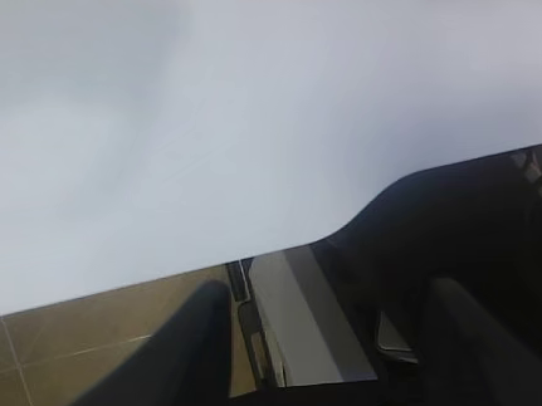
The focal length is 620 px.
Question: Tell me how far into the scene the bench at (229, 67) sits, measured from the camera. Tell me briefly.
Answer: 28.4cm, roughly.

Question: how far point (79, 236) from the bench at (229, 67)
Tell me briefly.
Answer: Around 10.5cm, point to point.

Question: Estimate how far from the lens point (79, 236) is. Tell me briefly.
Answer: Approximately 29.7cm.

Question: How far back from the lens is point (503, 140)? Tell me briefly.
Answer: Roughly 30.8cm from the viewpoint.

